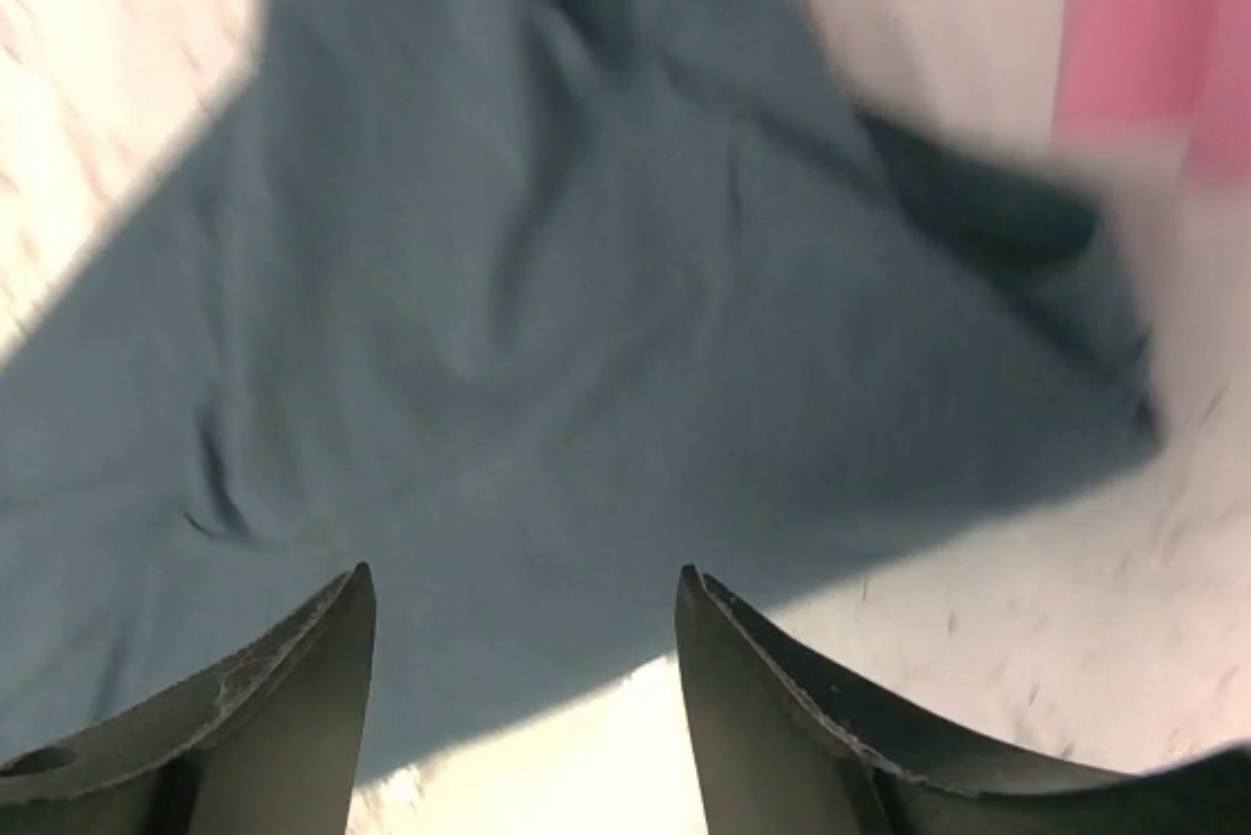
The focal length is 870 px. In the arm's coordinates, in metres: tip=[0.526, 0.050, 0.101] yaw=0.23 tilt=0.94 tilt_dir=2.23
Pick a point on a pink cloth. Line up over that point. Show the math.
Pink cloth: pixel (1158, 1)
Where the gripper would land: (689, 537)
Offset right in the image ≈ 0.091 m
Offset up in the image ≈ 0.091 m
Image right, in the arm's axes = (cos(yaw), sin(yaw)) = (cos(0.23), sin(0.23)) = (0.974, 0.228)
Image up, in the arm's axes = (-sin(yaw), cos(yaw)) = (-0.228, 0.974)
Move = offset right × image right + offset up × image up = 0.091 × (0.974, 0.228) + 0.091 × (-0.228, 0.974) = (0.068, 0.109) m
New position = tip + move = (0.526, 0.050) + (0.068, 0.109) = (0.594, 0.159) m
Length of the move = √(0.068² + 0.109²) = 0.128 m
Lined up already (within 0.02 m)? 0.128 ≥ 0.02, so no
